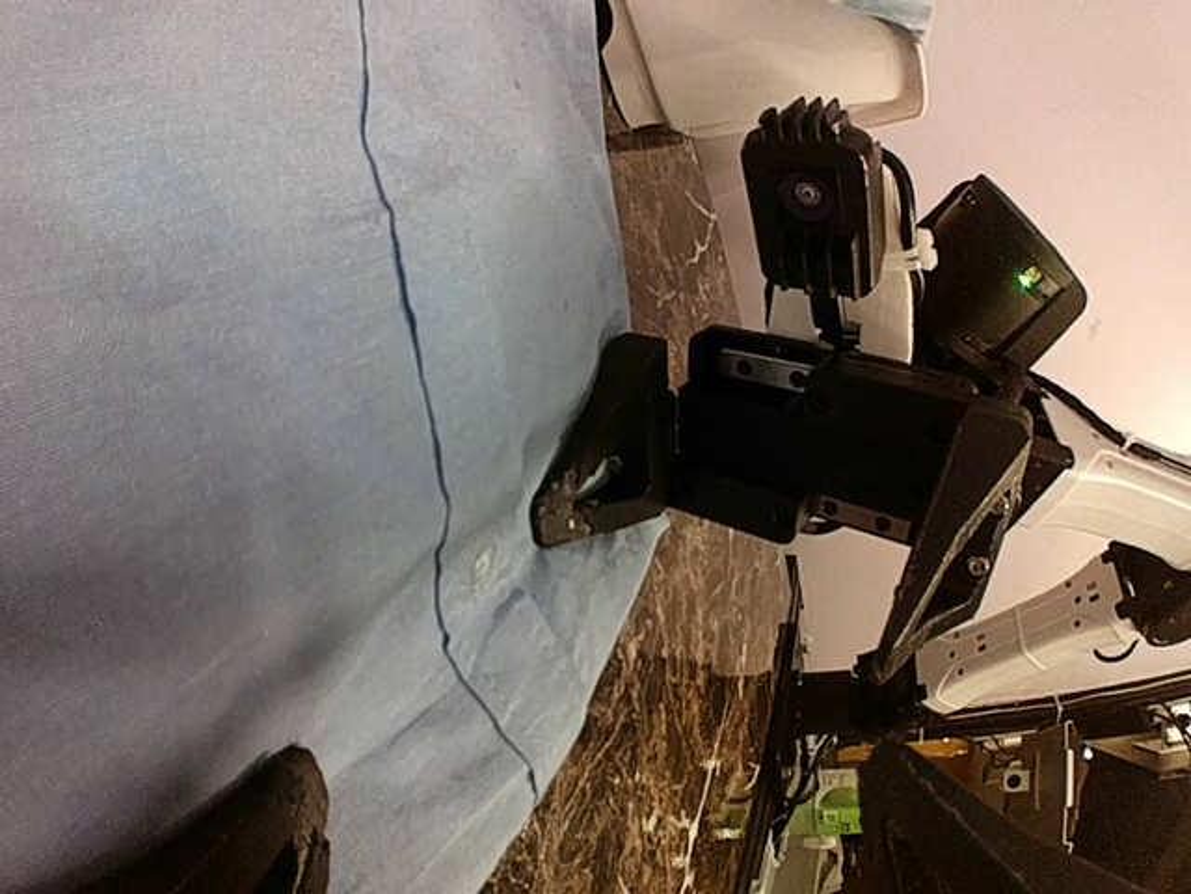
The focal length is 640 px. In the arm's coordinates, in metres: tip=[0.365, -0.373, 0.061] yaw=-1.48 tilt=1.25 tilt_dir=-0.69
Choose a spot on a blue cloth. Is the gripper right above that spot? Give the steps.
Blue cloth: at (267, 373)
Going straight down, the gripper lands at: (373, 757)
Offset right in the picture ≈ -0.038 m
Offset up in the picture ≈ 0.067 m
Picture right, in the arm's axes = (cos(yaw), sin(yaw)) = (cos(-1.48), sin(-1.48)) = (0.091, -0.996)
Picture up, in the arm's axes = (-sin(yaw), cos(yaw)) = (0.996, 0.091)
Move = offset right × picture right + offset up × picture up = -0.038 × (0.091, -0.996) + 0.067 × (0.996, 0.091) = (0.063, 0.044) m
New position = tip + move = (0.365, -0.373) + (0.063, 0.044) = (0.428, -0.329) m
Distance to move = √(0.063² + 0.044²) = 0.077 m
Lined up (within 0.02 m)? 0.077 ≥ 0.02, so no
